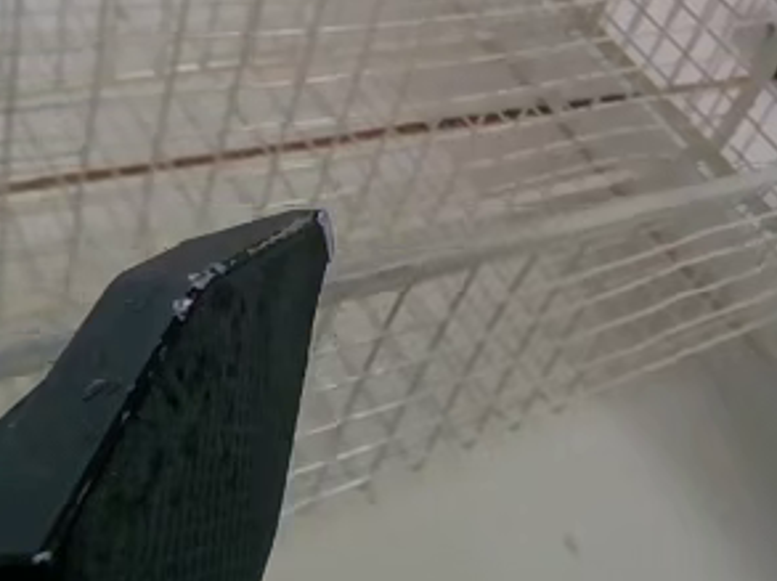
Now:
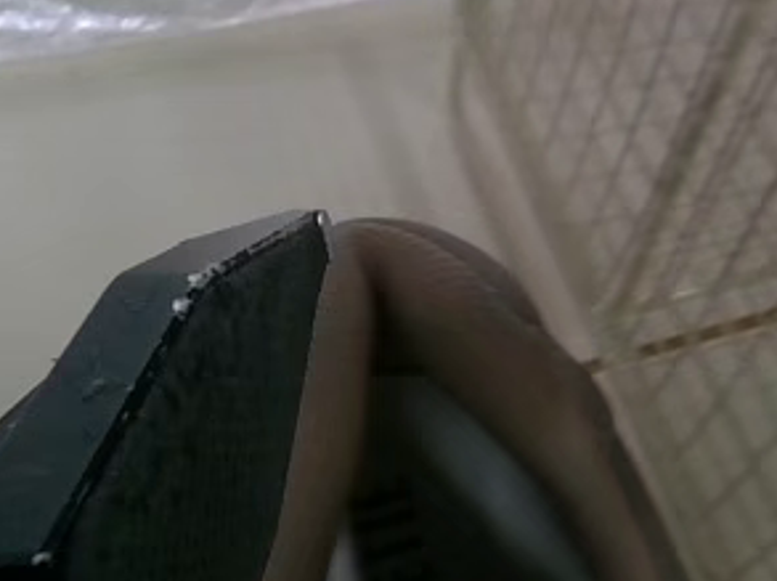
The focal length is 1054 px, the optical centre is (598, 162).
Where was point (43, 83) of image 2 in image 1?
out of view
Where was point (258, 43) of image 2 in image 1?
out of view
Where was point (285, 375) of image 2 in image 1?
on the gripper
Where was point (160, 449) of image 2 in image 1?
on the gripper
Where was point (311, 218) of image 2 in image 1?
on the gripper
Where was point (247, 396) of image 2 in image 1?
on the gripper
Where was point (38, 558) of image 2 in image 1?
on the gripper
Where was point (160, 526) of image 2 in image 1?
on the gripper
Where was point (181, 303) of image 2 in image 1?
on the gripper
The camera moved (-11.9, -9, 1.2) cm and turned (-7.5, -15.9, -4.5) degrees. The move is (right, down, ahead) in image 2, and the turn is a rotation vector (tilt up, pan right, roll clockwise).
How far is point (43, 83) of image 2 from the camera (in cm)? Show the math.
Same point in image 1: out of view, so can't triangulate
Depth ≈ 23.0 cm
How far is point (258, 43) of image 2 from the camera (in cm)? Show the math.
Same point in image 1: out of view, so can't triangulate
Depth ≈ 25.2 cm
